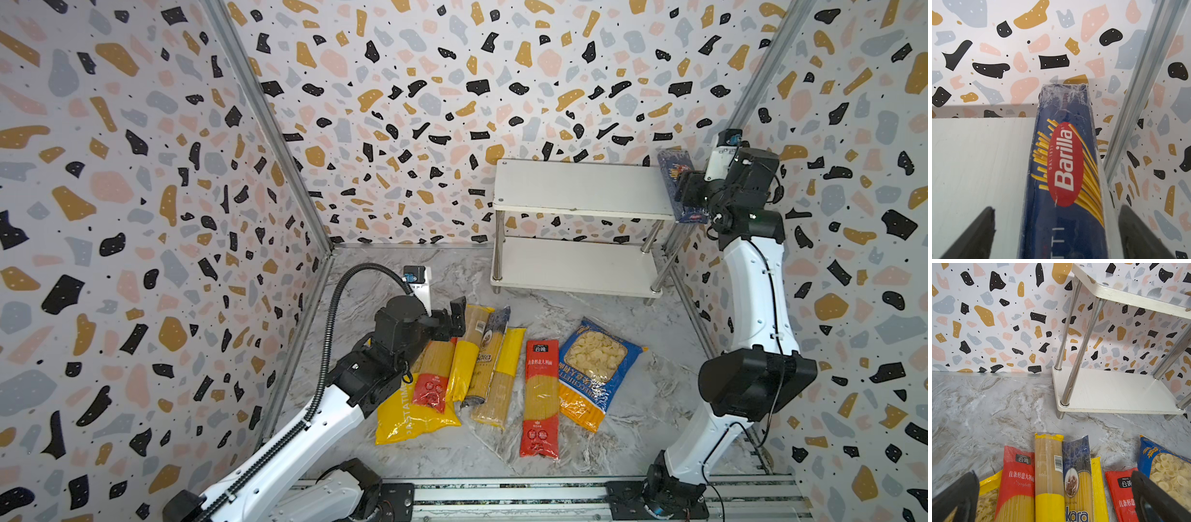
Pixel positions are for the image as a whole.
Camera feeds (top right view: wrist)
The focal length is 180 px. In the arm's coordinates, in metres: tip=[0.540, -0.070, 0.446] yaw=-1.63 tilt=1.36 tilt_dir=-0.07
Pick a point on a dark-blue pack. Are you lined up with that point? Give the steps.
Dark-blue pack: pixel (1063, 165)
Spot straight below the gripper: (1053, 239)
Gap right in the image ~ 0.009 m
Gap up in the image ~ 0.051 m
Image right, in the arm's axes = (cos(yaw), sin(yaw)) = (cos(-1.63), sin(-1.63)) = (-0.059, -0.998)
Image up, in the arm's axes = (-sin(yaw), cos(yaw)) = (0.998, -0.059)
Move = gap right * image right + gap up * image up = 0.009 * (-0.059, -0.998) + 0.051 * (0.998, -0.059) = (0.050, -0.012) m
Goal = tip + move = (0.540, -0.070) + (0.050, -0.012) = (0.590, -0.082) m
Distance to move = sqrt(0.050**2 + (-0.012)**2) = 0.051 m
Lined up (within 0.02 m)? 0.051 >= 0.02, so no
